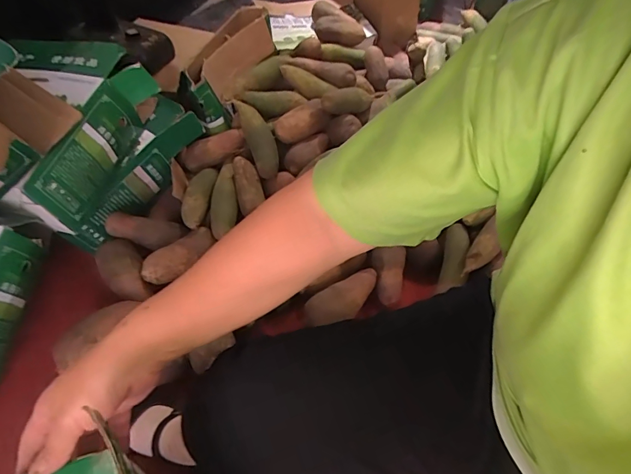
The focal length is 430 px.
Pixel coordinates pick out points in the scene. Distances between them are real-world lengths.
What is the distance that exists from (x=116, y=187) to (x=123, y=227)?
0.09 meters

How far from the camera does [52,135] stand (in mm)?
674

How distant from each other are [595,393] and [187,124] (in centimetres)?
87.9

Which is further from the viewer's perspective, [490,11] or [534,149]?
[490,11]

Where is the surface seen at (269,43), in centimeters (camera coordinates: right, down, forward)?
(-13.3, -55.7, 122.9)

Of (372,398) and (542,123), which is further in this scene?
(372,398)

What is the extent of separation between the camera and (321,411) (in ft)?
1.17

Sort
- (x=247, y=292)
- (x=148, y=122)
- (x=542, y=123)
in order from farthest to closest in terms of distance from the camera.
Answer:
(x=148, y=122) > (x=247, y=292) > (x=542, y=123)

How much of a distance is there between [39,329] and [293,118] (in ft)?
2.19

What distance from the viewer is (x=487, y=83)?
0.781 feet

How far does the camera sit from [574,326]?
0.23 meters

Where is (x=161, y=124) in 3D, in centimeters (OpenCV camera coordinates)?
(-32.6, -23.8, 90.3)

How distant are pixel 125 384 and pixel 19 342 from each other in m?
0.62

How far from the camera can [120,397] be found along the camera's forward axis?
326 millimetres

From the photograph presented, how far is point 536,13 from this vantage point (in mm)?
222

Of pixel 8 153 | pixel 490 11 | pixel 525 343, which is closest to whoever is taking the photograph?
pixel 525 343

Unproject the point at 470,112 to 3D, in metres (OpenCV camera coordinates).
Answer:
(0.088, -0.071, 0.242)

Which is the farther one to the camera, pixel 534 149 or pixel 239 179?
pixel 239 179

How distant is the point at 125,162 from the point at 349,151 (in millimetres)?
684

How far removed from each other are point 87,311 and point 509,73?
933 mm

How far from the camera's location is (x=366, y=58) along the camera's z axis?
1.27m

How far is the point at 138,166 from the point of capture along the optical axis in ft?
2.90

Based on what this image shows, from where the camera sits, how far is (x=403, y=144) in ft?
0.90
